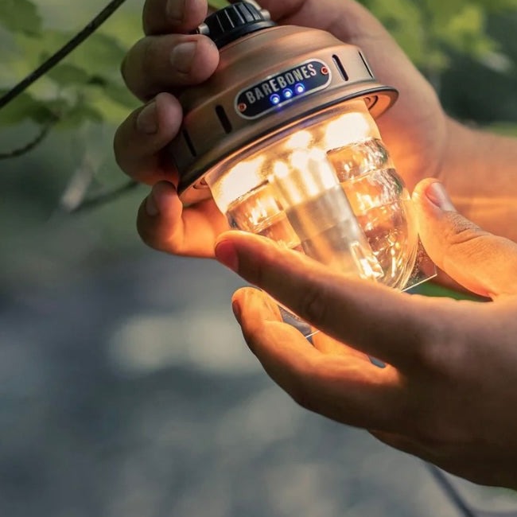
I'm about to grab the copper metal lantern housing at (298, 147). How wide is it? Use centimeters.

8.8 centimeters

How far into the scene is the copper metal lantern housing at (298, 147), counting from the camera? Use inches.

19.4 inches

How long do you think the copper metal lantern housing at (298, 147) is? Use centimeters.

12.6 centimeters

